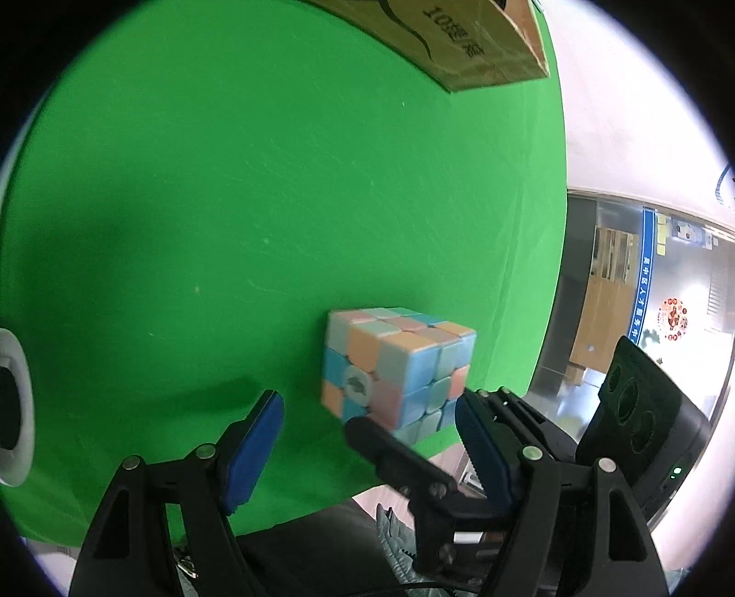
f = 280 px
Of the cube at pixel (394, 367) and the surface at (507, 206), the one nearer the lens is the cube at pixel (394, 367).
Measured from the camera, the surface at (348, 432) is 4.7 inches away.
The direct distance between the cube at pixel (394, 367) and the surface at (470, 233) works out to 6.3 inches.
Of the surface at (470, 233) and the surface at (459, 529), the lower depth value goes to the surface at (459, 529).
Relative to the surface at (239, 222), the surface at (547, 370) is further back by 75.5 inches.
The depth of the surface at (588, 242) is 67.8 inches.
